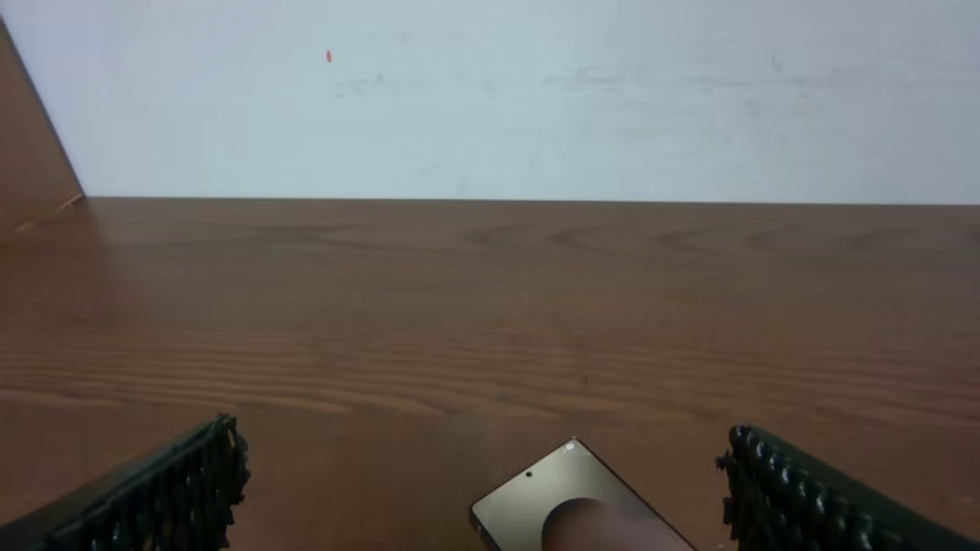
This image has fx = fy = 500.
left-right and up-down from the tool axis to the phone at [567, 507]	Right by 3.8 centimeters; down by 14.6 centimeters
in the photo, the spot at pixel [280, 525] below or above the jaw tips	Below
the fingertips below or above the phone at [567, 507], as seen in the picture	Above
